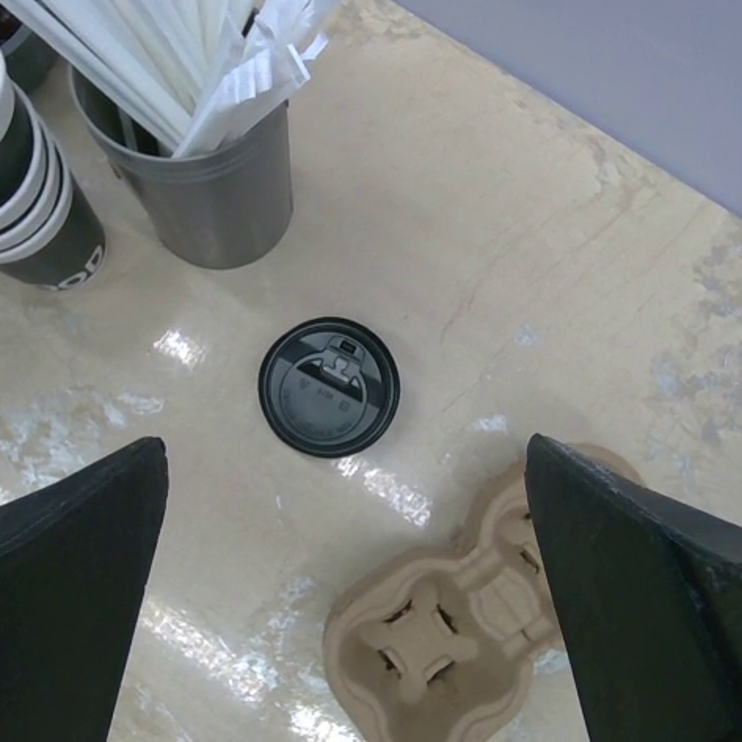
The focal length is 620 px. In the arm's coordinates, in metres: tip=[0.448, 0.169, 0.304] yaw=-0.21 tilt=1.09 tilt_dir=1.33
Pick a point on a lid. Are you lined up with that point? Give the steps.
Lid: at (330, 389)
Going straight down, the gripper lands at: (321, 488)
Offset right in the picture ≈ 0.005 m
Offset up in the picture ≈ 0.063 m
Picture right, in the arm's axes = (cos(yaw), sin(yaw)) = (cos(-0.21), sin(-0.21)) = (0.978, -0.208)
Picture up, in the arm's axes = (-sin(yaw), cos(yaw)) = (0.208, 0.978)
Move = offset right × picture right + offset up × picture up = 0.005 × (0.978, -0.208) + 0.063 × (0.208, 0.978) = (0.018, 0.061) m
Goal = tip + move = (0.448, 0.169) + (0.018, 0.061) = (0.466, 0.230) m
Length of the move = √(0.018² + 0.061²) = 0.064 m
Lined up (within 0.02 m)? 0.064 ≥ 0.02, so no
